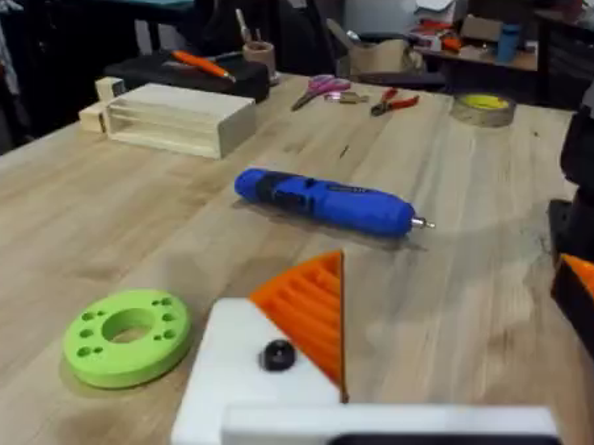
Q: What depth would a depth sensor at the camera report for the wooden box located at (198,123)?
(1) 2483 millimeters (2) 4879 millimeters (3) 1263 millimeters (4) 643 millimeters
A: 4
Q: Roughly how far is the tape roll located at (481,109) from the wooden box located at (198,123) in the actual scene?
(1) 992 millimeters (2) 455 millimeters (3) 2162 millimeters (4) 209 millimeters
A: 2
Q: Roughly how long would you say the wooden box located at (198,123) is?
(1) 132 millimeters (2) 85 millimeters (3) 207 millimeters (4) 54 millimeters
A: 3
